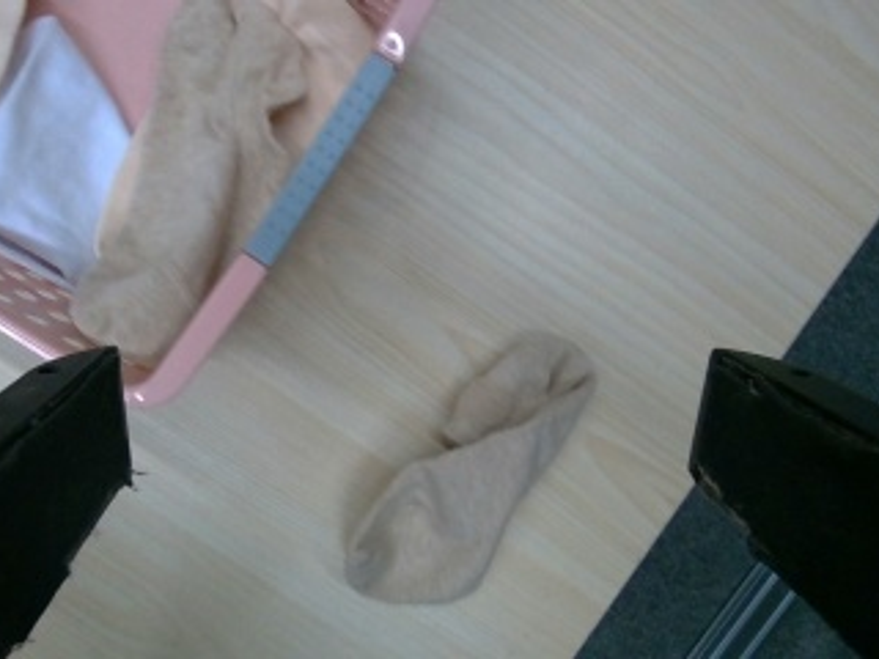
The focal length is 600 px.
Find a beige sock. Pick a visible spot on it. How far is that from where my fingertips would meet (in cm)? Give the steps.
Where the fingertips would meet: at (400, 374), depth ≈ 11.2 cm
Beige sock: at (424, 542), depth ≈ 27.7 cm
Ahead = object depth - fingertip depth = 27.7 - 11.2 = 16.5 cm
Right of the fingertips ≈ 2.5 cm
Down from the fingertips ≈ 9.0 cm
Distance = √(ahead² + right² + down²) = √(16.5² + 2.5² + 9.0²) = 19.0 cm
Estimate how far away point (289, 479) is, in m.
0.284
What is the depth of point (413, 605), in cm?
28.9
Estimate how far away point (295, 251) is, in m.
0.279
